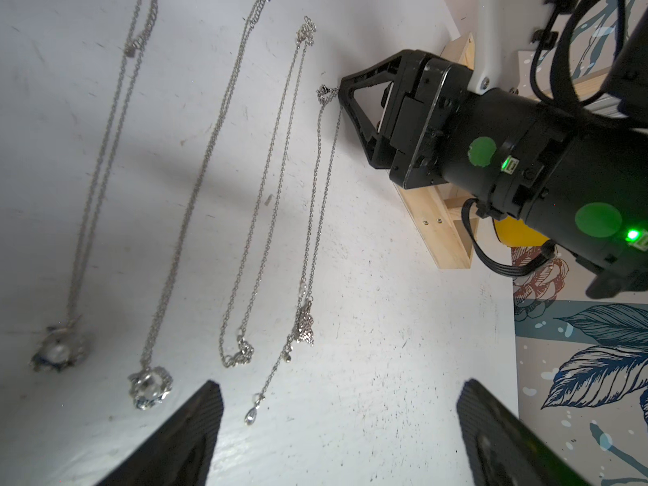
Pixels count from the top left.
true distance the spot at pixel column 279, row 116 to the spot at pixel column 174, row 122 = 6.5 centimetres.
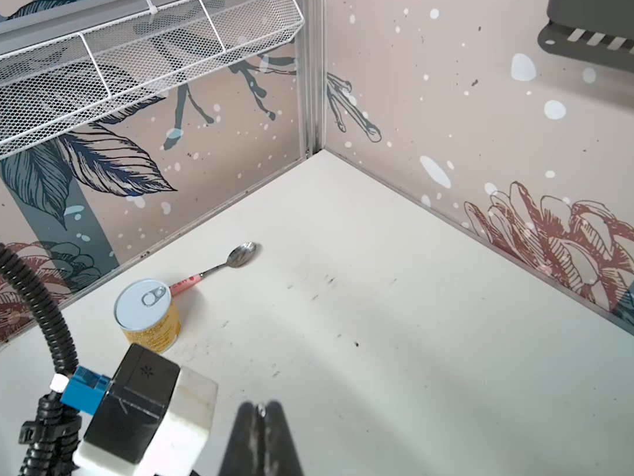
true distance the spot at pixel column 450, row 12 to the spot at pixel column 20, row 20 = 52.9 centimetres.
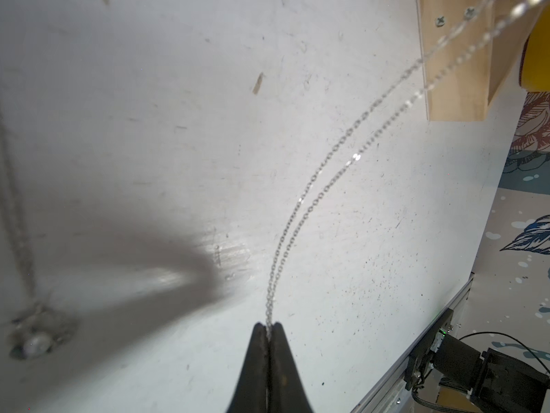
true distance the spot at pixel column 244, row 281 to the spot at pixel column 243, row 14 = 10.5 centimetres.
